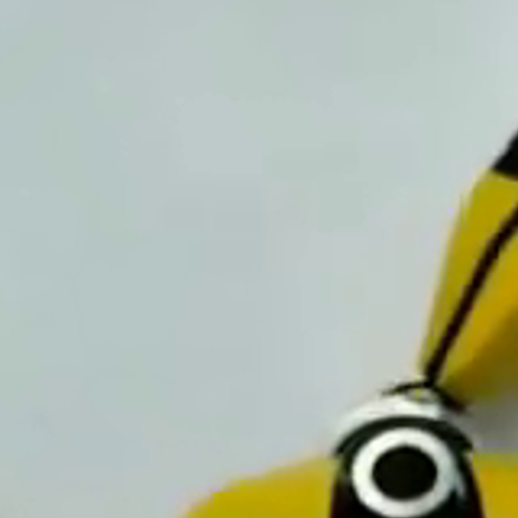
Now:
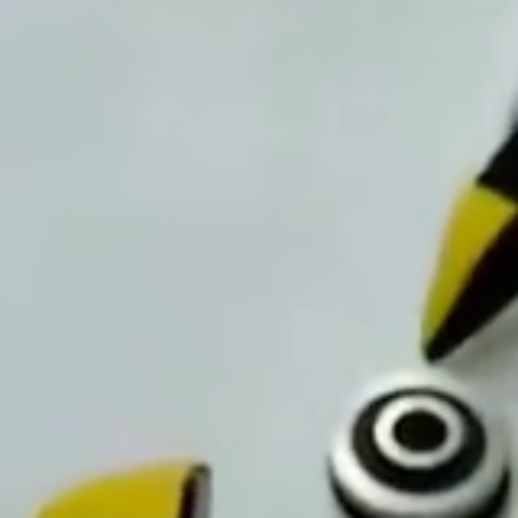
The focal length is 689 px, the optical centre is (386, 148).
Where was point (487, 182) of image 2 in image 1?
[503, 169]
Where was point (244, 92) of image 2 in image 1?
[240, 69]
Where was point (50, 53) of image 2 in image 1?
[39, 39]
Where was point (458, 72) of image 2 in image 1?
[475, 33]
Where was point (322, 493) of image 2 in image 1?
out of view
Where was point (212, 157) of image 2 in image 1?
[203, 146]
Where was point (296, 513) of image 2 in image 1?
out of view
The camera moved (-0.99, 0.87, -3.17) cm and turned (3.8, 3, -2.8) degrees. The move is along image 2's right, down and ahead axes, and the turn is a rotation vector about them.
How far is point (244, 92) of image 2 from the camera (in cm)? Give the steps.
Match in image 1: (240, 69)
Lens distortion: small
Without the rotation = (240, 69) rotated by (-3.8, -3, 2.8) degrees = (206, 106)
Shift in x = 206 − 244 = -38 px
Pixels from centre = 206 − 386 = -180 px
Depth = (focal length × move right − pixels from centre × move ahead) / shift = (689 × (-0.99) − (-180) × (-3.17)) / (-38) = (-682.11 − 570.6) / (-38) = -1252.71 / (-38) = 33.0 cm
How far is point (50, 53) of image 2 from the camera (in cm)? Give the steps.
Match in image 1: (39, 39)
Lens distortion: too large to triangulate
Depth by eye ≈ 37.5 cm
